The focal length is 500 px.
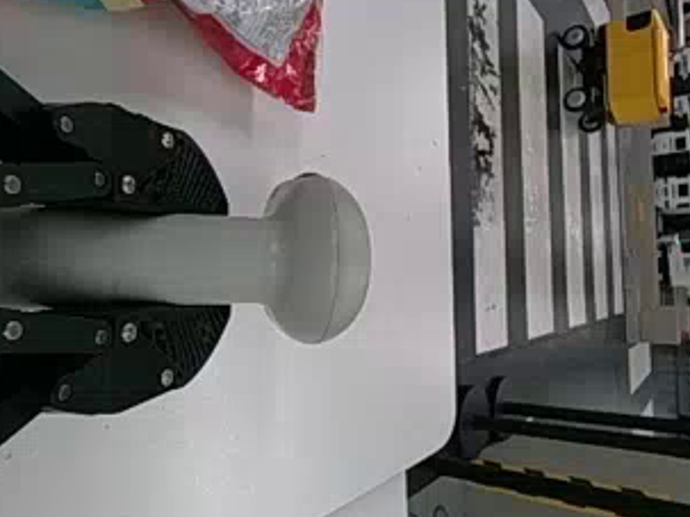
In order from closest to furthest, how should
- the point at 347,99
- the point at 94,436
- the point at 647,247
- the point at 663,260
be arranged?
the point at 94,436 < the point at 347,99 < the point at 647,247 < the point at 663,260

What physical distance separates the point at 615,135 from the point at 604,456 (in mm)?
4539

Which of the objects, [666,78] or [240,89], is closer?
[240,89]

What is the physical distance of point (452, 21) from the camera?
2278mm

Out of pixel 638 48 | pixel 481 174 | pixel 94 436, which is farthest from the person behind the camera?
pixel 638 48

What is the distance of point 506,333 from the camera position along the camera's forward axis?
2640 mm

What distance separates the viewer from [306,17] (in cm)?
30.0

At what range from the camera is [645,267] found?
245.33 inches

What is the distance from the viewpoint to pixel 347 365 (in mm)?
397

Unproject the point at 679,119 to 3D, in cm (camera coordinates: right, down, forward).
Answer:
(528.7, -220.0, 735.7)

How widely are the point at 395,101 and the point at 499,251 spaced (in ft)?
7.497

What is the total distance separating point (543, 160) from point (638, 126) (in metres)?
4.310

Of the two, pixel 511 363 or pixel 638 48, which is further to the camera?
pixel 638 48

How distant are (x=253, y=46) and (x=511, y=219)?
8.788 feet

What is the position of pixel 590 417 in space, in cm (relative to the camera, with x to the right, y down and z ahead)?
(114.9, 74.6, 222.2)

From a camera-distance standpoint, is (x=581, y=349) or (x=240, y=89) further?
(x=581, y=349)

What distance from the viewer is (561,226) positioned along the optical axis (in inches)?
140.15

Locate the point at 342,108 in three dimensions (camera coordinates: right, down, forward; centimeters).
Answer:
(-0.1, -12.3, 40.4)

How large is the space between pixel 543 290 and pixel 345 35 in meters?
3.047

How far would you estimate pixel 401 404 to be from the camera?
45.5 centimetres

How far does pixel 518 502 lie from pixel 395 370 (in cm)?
192.0

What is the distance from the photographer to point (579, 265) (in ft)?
12.827

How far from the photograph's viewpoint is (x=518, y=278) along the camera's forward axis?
2799 millimetres
